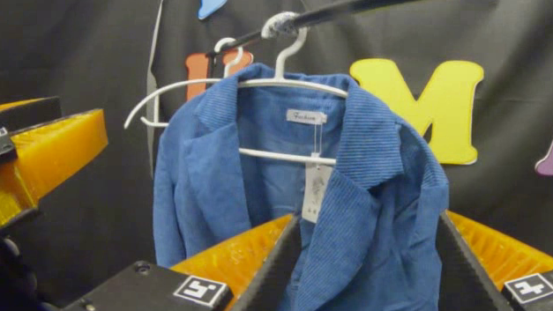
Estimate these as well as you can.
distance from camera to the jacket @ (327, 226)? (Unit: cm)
29.4 cm

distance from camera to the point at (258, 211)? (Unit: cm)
39.7 cm

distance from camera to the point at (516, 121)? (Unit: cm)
50.7 cm

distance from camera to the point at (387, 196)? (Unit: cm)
29.4 cm

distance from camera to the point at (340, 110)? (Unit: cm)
31.5 cm

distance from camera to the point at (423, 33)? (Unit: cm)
59.3 cm

